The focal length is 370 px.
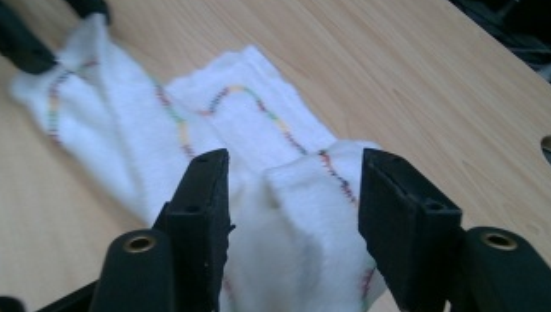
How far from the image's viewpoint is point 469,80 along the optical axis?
1.118ft

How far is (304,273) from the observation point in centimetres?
13.7

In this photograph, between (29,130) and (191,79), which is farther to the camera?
(191,79)

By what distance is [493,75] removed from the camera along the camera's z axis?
356 millimetres

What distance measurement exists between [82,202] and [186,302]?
0.446ft

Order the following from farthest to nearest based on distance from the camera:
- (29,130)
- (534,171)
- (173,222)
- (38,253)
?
(534,171), (29,130), (38,253), (173,222)

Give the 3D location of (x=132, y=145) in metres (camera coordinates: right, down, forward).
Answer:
(-0.072, -0.005, 0.183)

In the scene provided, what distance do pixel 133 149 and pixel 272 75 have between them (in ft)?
0.411

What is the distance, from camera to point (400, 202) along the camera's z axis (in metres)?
0.078

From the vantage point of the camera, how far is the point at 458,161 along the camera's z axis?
0.276 meters

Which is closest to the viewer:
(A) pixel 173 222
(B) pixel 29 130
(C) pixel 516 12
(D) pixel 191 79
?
(A) pixel 173 222

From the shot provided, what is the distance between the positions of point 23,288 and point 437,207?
0.557 feet

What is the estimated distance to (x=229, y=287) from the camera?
6.58 inches

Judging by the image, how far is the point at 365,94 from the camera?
28.9 cm

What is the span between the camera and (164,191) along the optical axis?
0.177 metres

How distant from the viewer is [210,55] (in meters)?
0.267

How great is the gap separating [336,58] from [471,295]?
0.858 feet

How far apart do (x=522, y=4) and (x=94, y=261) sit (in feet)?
7.446

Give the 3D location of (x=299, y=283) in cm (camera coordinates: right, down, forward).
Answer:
(0.9, 4.7, 13.7)

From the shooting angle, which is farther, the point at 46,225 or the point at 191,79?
the point at 191,79

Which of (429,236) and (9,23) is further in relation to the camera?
(9,23)

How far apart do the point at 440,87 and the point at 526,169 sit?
92 mm

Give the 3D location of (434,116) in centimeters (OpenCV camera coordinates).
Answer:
(12.6, -3.1, 29.7)
